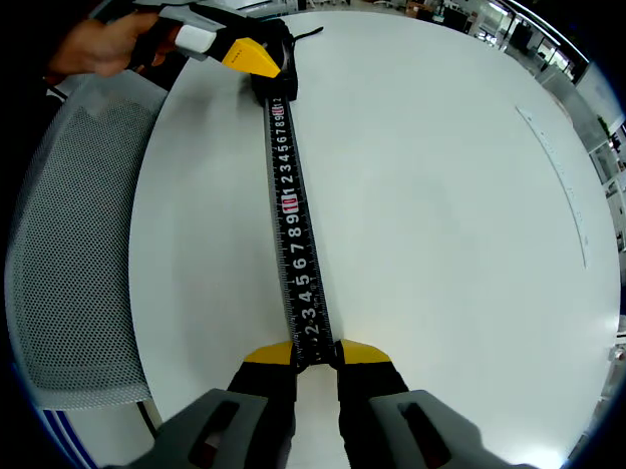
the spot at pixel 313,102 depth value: 183 mm
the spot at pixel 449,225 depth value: 139 mm
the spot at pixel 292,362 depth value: 87 mm
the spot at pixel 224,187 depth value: 161 mm
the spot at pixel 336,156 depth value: 162 mm
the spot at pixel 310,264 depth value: 127 mm
